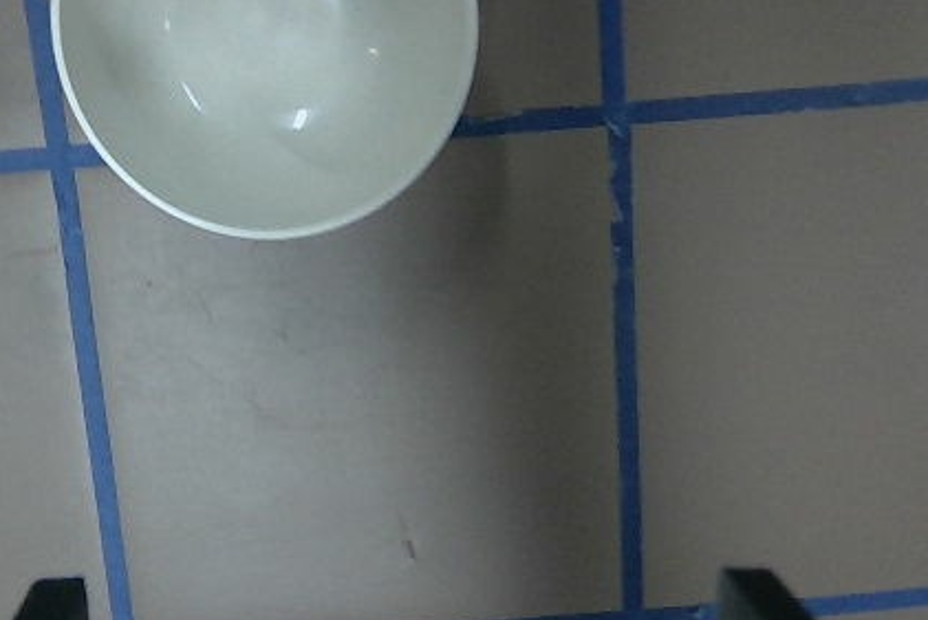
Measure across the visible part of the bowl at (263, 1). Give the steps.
Real size ≈ 15.1 cm
Edge pixels: (51, 18), (477, 18)
Size in the image = 477 − 51 = 426 px
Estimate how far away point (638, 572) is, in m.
0.482
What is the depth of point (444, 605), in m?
0.486
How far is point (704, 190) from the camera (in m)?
0.444
